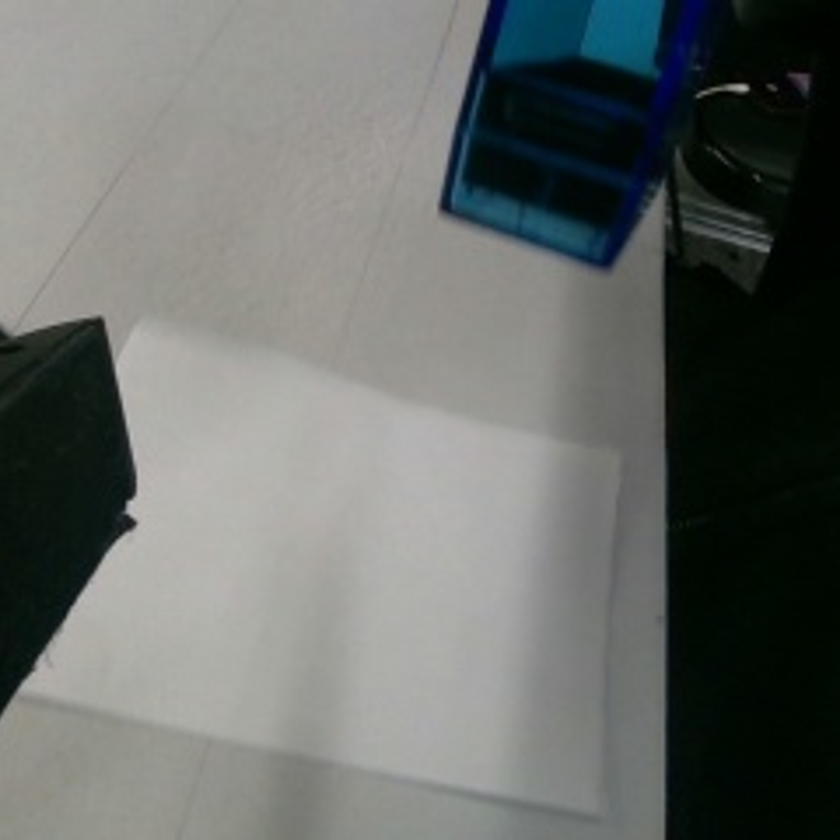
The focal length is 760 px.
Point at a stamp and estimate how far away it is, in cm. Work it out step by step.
Pixel: (568, 120)
Edge pixels: (469, 84), (672, 138)
Size in pixels = sqrt((672 - 469)^2 + (138 - 84)^2) = 210 px
Real size ≈ 3.3 cm
Depth = focal length * real size / size in pixels = 760 * 3.3 / 210 = 11.9 cm
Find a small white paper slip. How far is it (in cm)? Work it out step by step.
Pixel: (358, 579)
Edge pixels: (141, 519), (608, 629)
Size in pixels = sqrt((608 - 141)^2 + (629 - 519)^2) = 480 px
Real size ≈ 12.6 cm
Depth = focal length * real size / size in pixels = 760 * 12.6 / 480 = 19.9 cm
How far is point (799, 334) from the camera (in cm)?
31.3
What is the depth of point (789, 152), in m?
0.801
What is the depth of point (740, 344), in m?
0.317
